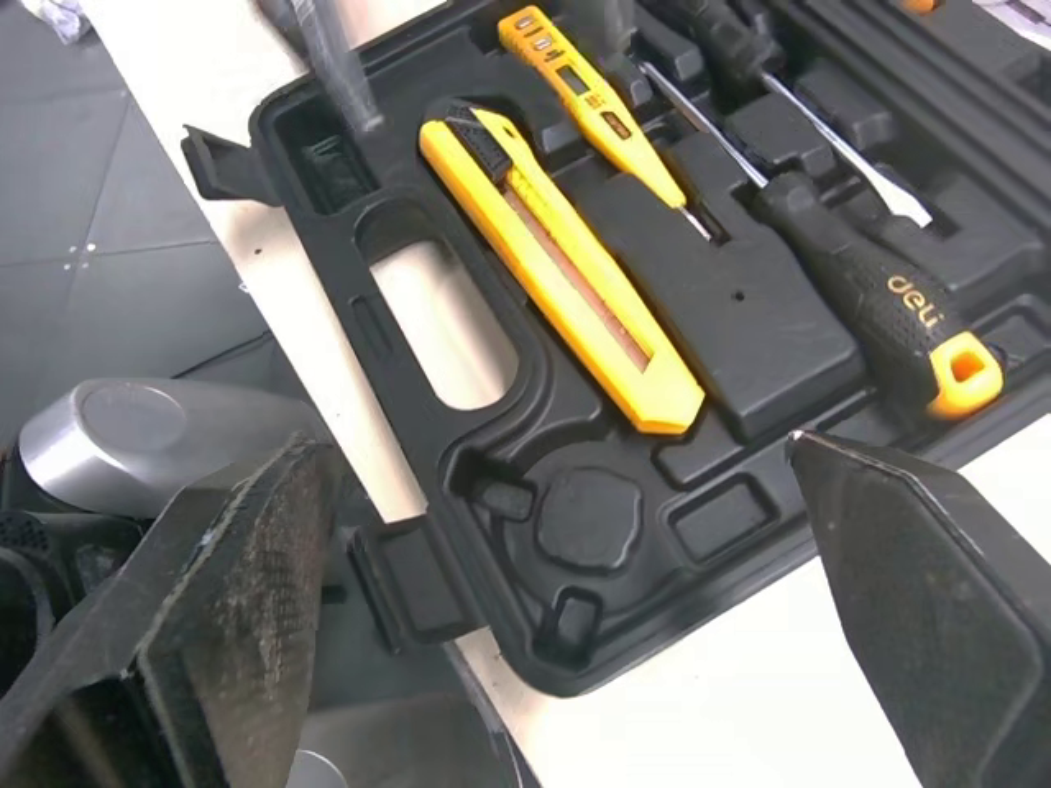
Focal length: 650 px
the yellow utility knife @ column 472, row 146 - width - 2.6 cm
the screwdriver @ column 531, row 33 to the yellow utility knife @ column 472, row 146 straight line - 5.4 cm
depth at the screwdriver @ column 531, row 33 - 22.4 cm
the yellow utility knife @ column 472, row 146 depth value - 20.5 cm
